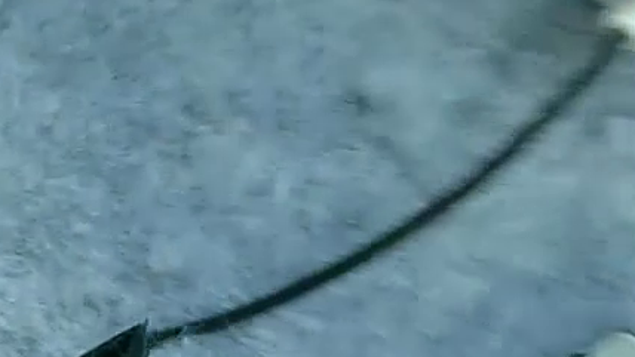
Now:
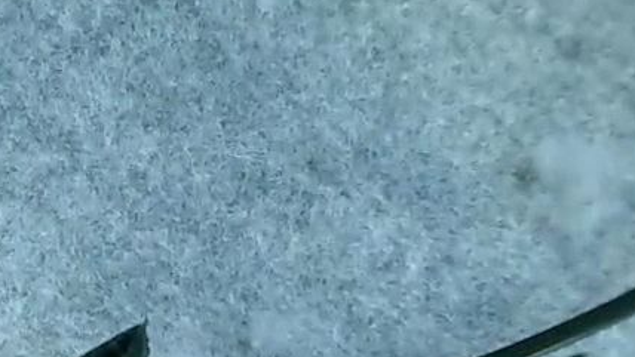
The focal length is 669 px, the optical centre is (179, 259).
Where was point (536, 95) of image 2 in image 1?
[367, 33]
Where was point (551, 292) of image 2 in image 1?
[396, 200]
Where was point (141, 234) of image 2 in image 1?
[53, 181]
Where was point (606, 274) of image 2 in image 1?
[437, 180]
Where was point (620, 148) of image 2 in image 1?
[440, 72]
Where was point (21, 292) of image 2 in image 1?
out of view
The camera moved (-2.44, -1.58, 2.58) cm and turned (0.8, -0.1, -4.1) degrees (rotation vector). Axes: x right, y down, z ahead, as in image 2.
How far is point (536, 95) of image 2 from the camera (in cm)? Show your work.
Same point in image 1: (367, 33)
Lens distortion: small
Corrected for the turn = (367, 33) rotated by (-0.8, 0.1, 4.1) degrees = (383, 57)
Shift in x = 383 - 536 = -153 px
Pixels from centre = 383 - 179 = 204 px
Depth = (focal length * move right - pixels from centre * move ahead) / shift = (669 * (-2.44) - 204 * 2.58) / (-153) = (-1632.36 - 526.32) / (-153) = -2158.68 / (-153) = 14.1 cm
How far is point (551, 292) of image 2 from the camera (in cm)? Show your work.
Same point in image 1: (396, 200)
Lens distortion: small
Corrected for the turn = (396, 200) rotated by (-0.8, 0.1, 4.1) degrees = (400, 225)
Shift in x = 400 - 551 = -151 px
Pixels from centre = 400 - 179 = 221 px
Depth = (focal length * move right - pixels from centre * move ahead) / shift = (669 * (-2.44) - 221 * 2.58) / (-151) = (-1632.36 - 570.18) / (-151) = -2202.54 / (-151) = 14.6 cm
